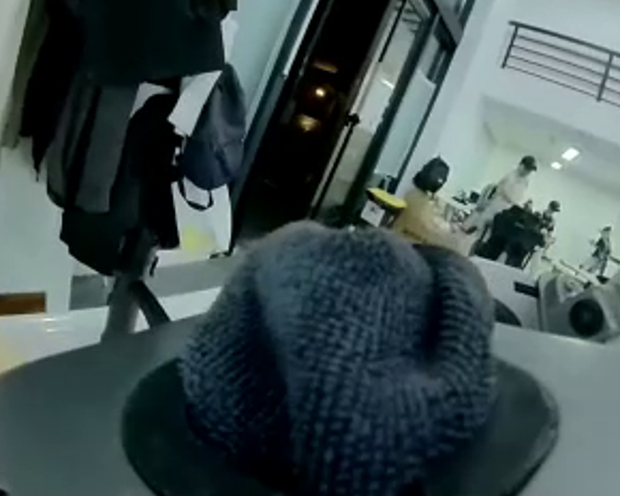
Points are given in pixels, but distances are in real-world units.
- How far from pixel (497,56) is pixel (366,90)?
- 9.5 feet
- Say the depth of pixel (137,300).
- 1.1 feet
- Is distance camera to pixel (366,90) smaller than 4 feet? Return a boolean.
- false
- Depth to pixel (90,176), please.
- 2.2 feet
